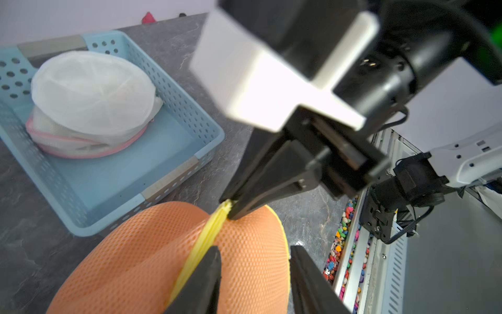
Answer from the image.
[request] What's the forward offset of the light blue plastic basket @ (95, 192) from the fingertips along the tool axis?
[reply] 0.15 metres
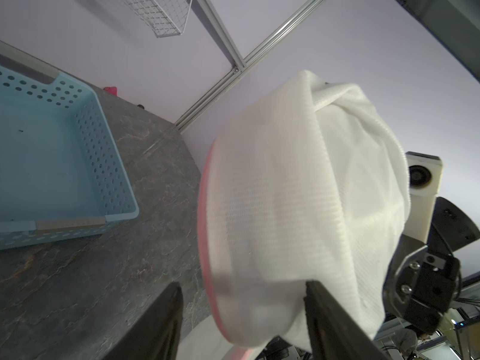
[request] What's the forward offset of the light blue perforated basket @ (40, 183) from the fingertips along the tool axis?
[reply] 0.22 metres
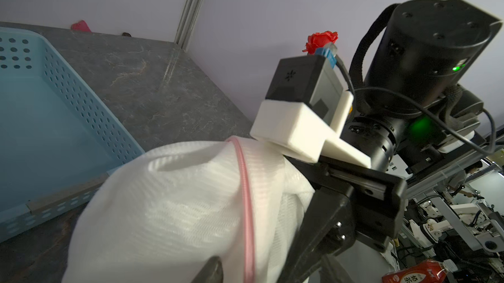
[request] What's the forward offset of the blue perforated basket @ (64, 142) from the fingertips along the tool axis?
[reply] 0.25 metres
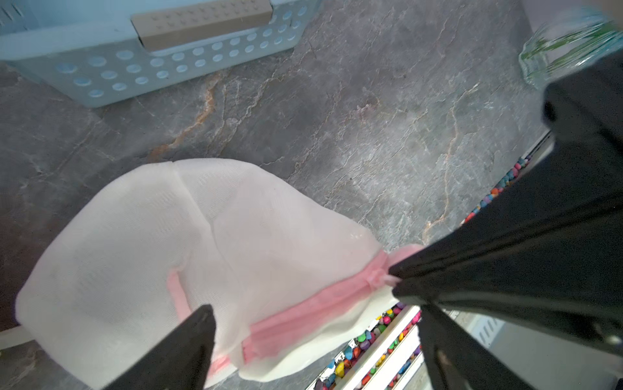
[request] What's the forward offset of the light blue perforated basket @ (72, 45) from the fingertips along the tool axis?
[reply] 0.06 metres
